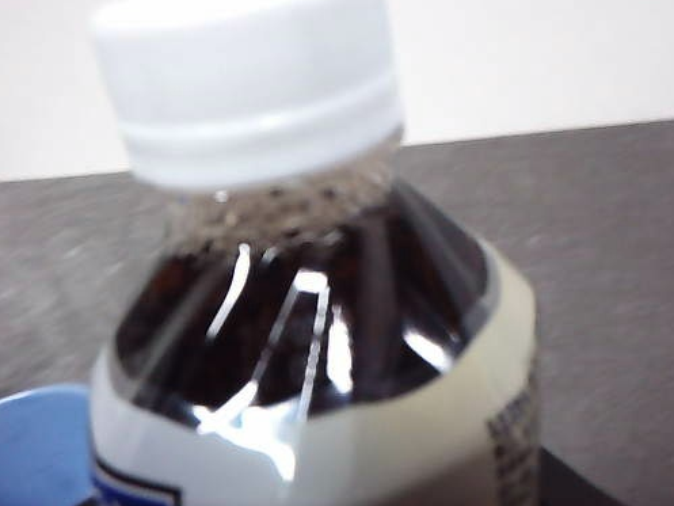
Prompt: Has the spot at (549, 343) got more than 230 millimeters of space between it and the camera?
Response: yes

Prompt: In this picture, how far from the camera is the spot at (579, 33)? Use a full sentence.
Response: Measured from the camera, the spot at (579, 33) is 512 millimeters away.

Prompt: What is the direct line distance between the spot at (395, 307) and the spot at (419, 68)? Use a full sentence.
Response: The actual distance between the spot at (395, 307) and the spot at (419, 68) is close to 545 millimeters.

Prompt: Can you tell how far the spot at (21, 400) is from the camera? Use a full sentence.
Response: From the lens, the spot at (21, 400) is about 201 millimeters away.

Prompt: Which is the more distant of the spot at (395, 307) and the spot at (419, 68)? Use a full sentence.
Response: Of the spot at (395, 307) and the spot at (419, 68), the camera is farther from the spot at (419, 68).

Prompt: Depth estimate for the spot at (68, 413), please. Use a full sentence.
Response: From where the picture was taken, the spot at (68, 413) is about 202 millimeters away.

